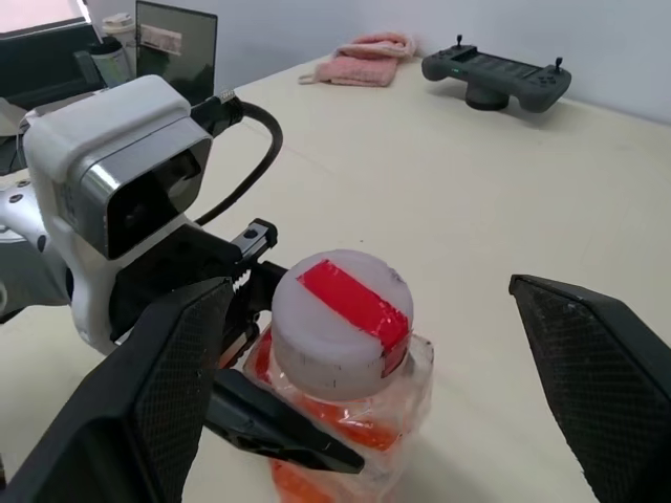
<question>Relative to the camera, is the point at column 109, row 151 farther off than the point at column 416, row 29?
A. No B. Yes</question>
<answer>A</answer>
<question>How much farther from the camera is the point at column 244, row 389 than the point at column 643, row 352?
A. 1.7 in B. 2.5 in</question>
<answer>B</answer>
<question>Would you say the point at column 412, row 96 or the point at column 133, row 272 is farther from the camera?
A. the point at column 412, row 96 B. the point at column 133, row 272</question>
<answer>A</answer>
<question>Give me the depth of the point at column 381, row 58.
A. 56.4 in B. 29.5 in C. 107.8 in</question>
<answer>B</answer>
